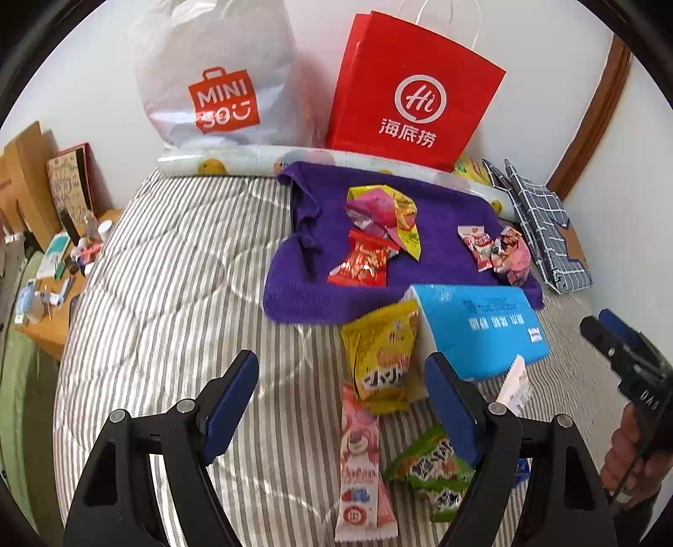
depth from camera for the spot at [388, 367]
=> Somewhere near 16.9 cm.
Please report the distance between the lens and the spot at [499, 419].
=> Around 6.3 cm.
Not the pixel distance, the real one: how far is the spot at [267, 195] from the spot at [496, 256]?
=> roughly 32.1 cm
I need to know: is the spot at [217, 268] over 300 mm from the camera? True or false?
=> false
